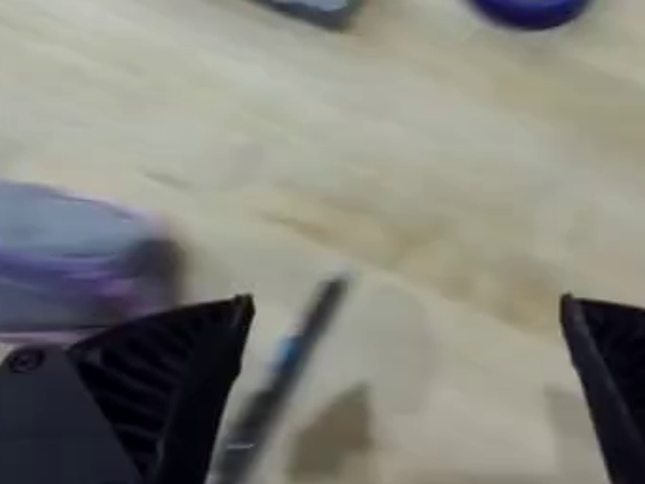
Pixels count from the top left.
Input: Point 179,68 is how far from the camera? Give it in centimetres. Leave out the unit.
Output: 46.2
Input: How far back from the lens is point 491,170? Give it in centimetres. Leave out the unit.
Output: 41.8
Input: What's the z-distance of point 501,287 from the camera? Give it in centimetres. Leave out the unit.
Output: 39.3
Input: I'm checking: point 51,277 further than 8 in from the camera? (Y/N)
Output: Y
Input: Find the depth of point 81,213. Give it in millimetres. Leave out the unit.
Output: 362
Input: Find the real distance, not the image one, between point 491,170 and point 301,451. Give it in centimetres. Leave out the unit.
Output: 20.0
